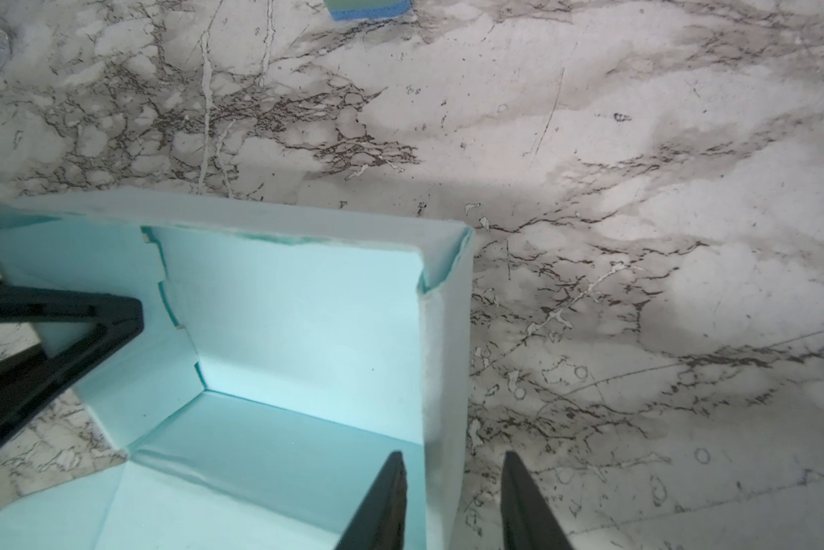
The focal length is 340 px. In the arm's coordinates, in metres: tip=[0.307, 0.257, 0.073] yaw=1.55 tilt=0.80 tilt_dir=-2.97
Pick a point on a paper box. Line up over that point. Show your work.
Paper box: pixel (295, 366)
Where the gripper would land: (477, 443)
Error right in the picture ≈ -0.076 m
Error up in the picture ≈ 0.031 m
Picture right, in the arm's axes = (cos(yaw), sin(yaw)) = (cos(1.55), sin(1.55)) = (0.021, 1.000)
Picture up, in the arm's axes = (-sin(yaw), cos(yaw)) = (-1.000, 0.021)
Move = error right × picture right + error up × picture up = -0.076 × (0.021, 1.000) + 0.031 × (-1.000, 0.021) = (-0.033, -0.075) m
Goal = tip + move = (0.307, 0.257) + (-0.033, -0.075) = (0.274, 0.182) m
Distance to move = √((-0.033)² + (-0.075)²) = 0.082 m
Lined up to begin with (within 0.02 m)? 0.082 ≥ 0.02, so no
